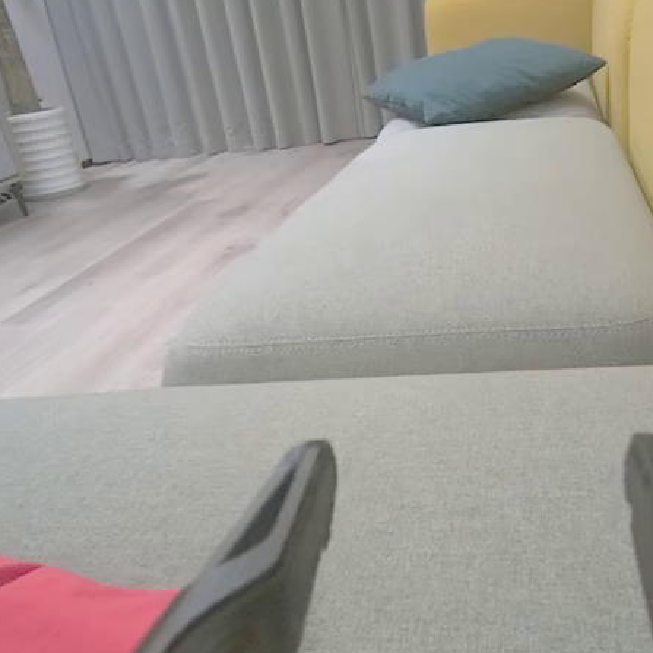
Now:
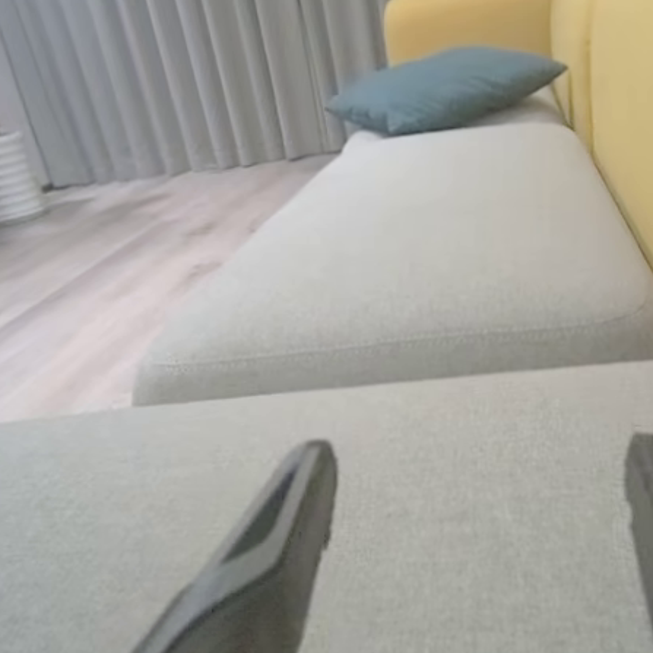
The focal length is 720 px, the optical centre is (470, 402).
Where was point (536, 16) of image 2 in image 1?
[578, 9]
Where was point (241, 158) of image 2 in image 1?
[278, 140]
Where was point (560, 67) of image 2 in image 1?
[598, 62]
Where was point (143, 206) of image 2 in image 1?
[180, 185]
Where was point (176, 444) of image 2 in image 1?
[201, 426]
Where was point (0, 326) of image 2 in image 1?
[37, 299]
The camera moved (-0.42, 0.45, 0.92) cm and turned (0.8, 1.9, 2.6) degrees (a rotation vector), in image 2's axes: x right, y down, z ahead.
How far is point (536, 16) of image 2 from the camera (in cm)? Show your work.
Match in image 1: (578, 9)
Lens distortion: small
Corrected for the turn = (578, 9) rotated by (-0.8, -1.9, -2.6) degrees = (536, 20)
Disparity in y = 20 - 16 = 4 px, too small to triangulate
Estimated depth: about 261.0 cm
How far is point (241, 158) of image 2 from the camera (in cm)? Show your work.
Match in image 1: (278, 140)
Lens distortion: small
Corrected for the turn = (278, 140) rotated by (-0.8, -1.9, -2.6) degrees = (242, 158)
Disparity in x = 242 - 241 = 1 px, too small to triangulate
Estimated depth: about 385.3 cm
